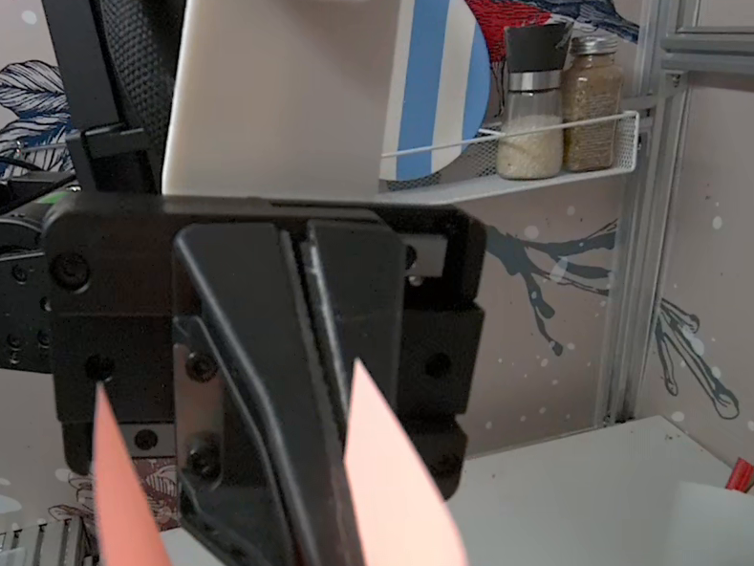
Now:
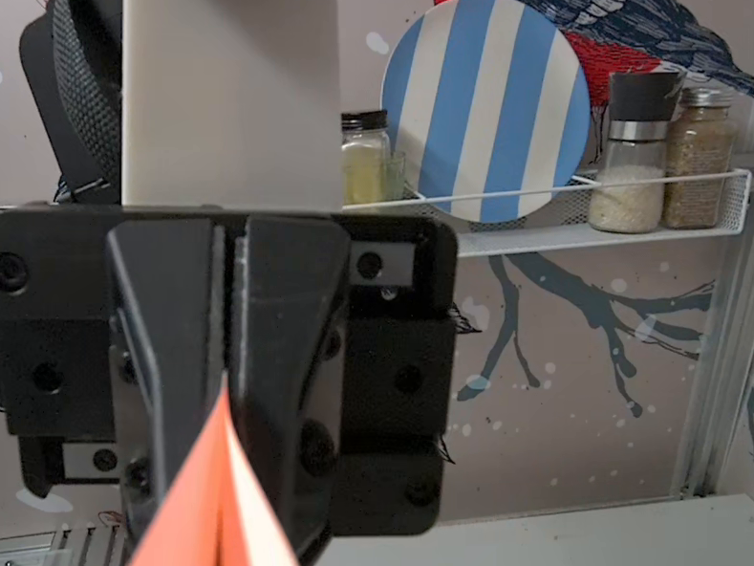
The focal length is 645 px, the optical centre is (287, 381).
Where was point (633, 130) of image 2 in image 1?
[530, 81]
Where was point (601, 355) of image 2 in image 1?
[521, 299]
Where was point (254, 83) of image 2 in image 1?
moved
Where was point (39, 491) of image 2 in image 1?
moved
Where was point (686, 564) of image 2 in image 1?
[612, 484]
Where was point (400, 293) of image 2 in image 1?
moved
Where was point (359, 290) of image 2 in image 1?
moved
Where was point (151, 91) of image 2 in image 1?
moved
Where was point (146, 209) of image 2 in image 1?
moved
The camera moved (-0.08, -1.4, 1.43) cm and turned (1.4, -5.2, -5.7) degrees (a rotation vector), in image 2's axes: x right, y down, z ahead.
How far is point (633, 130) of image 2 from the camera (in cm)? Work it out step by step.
In image 1: (530, 81)
Lens distortion: small, but non-square pixels can throw off triangulation
Depth ≈ 57.9 cm
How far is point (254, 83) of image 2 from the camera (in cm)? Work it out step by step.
In image 1: it moved, so can't triangulate
Depth ≈ 13.0 cm
